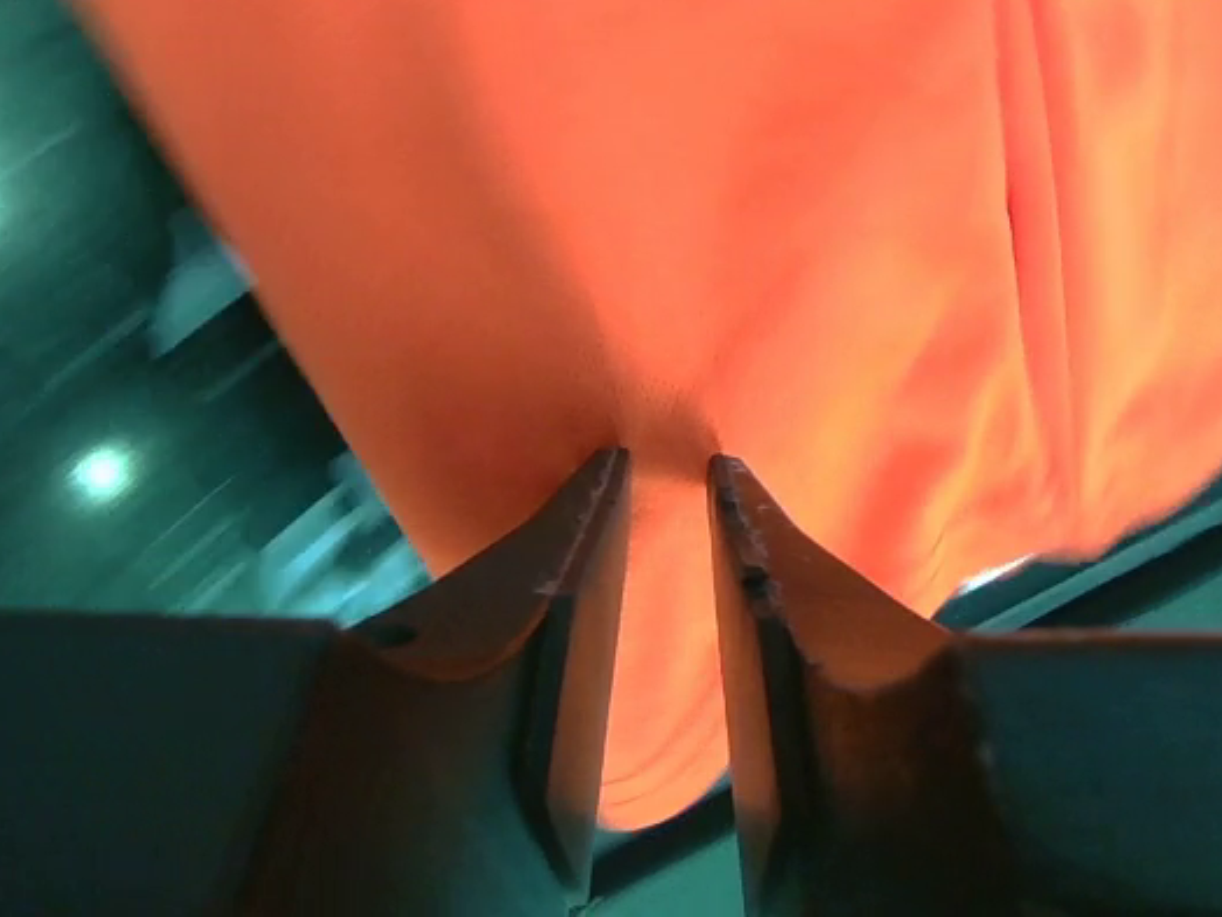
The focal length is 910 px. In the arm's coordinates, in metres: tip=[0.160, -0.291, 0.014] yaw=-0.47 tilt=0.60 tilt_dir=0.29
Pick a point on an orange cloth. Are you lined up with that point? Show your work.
Orange cloth: at (740, 148)
Spot straight below the gripper: (661, 483)
Offset right in the picture ~ 0.012 m
Offset up in the picture ~ 0.054 m
Picture right, in the arm's axes = (cos(yaw), sin(yaw)) = (cos(-0.47), sin(-0.47)) = (0.892, -0.453)
Picture up, in the arm's axes = (-sin(yaw), cos(yaw)) = (0.453, 0.892)
Move = offset right * picture right + offset up * picture up = 0.012 * (0.892, -0.453) + 0.054 * (0.453, 0.892) = (0.035, 0.043) m
Target = tip + move = (0.160, -0.291) + (0.035, 0.043) = (0.195, -0.248) m
Length of the move = sqrt(0.035**2 + 0.043**2) = 0.055 m
Lined up (within 0.02 m)? 0.055 >= 0.02, so no
